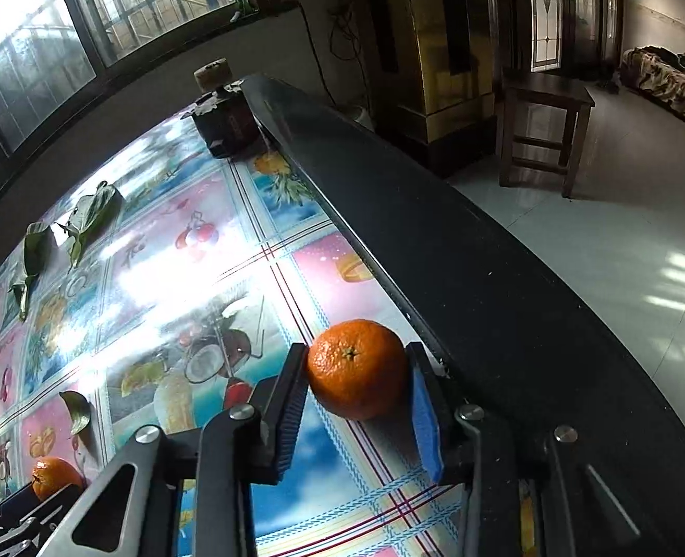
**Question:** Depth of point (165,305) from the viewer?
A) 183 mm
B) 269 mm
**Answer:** A) 183 mm

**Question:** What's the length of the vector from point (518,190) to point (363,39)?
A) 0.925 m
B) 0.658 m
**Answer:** A) 0.925 m

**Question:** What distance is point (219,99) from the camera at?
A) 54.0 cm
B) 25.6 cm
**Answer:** B) 25.6 cm

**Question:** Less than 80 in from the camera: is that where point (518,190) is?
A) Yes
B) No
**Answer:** A) Yes

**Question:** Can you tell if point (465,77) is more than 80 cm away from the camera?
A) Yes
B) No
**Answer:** A) Yes

